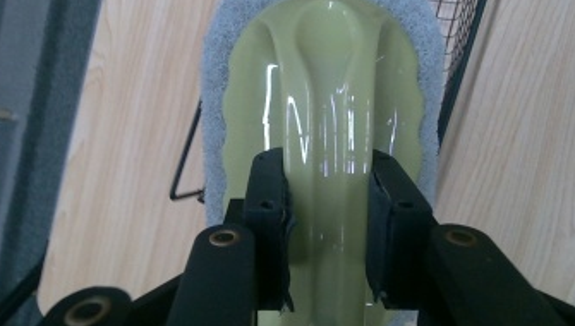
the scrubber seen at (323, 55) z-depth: 9 cm
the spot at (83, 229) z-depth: 41 cm
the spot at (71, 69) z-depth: 116 cm
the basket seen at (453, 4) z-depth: 28 cm
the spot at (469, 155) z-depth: 29 cm
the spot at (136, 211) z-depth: 38 cm
